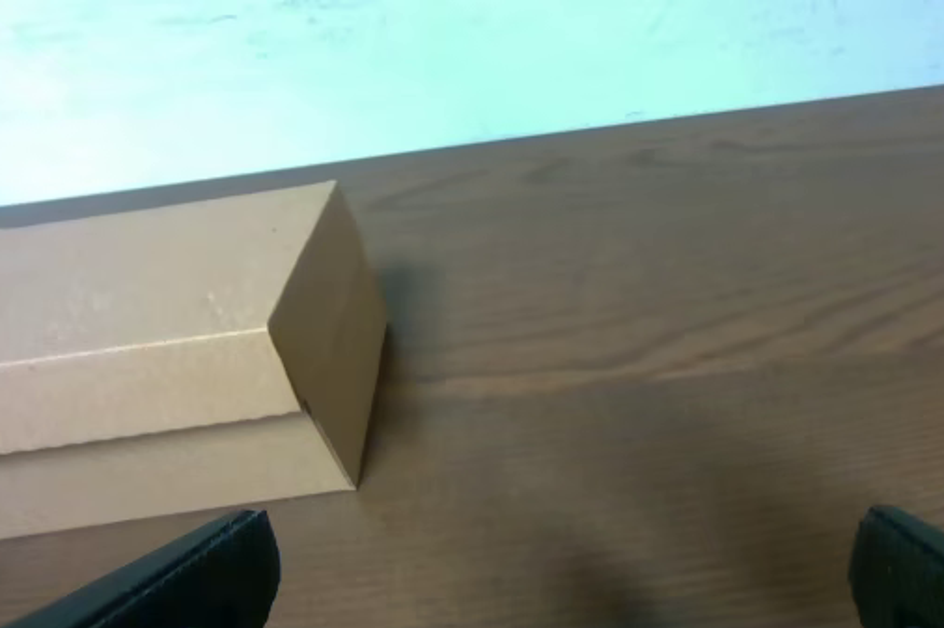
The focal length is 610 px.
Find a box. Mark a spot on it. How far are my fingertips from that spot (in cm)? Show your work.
Where the fingertips would meet: at (558, 555), depth ≈ 9.5 cm
Box: at (178, 323), depth ≈ 23.3 cm
Forward = object depth − fingertip depth = 23.3 − 9.5 = 13.8 cm
Right of the fingertips ≈ -14.7 cm
Down from the fingertips ≈ -3.9 cm
Total distance = √(forward² + right² + down²) = √(13.8² + (-14.7)² + (-3.9)²) = 20.5 cm
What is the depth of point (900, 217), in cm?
42.4
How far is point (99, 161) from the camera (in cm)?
59.5
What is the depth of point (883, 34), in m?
0.559
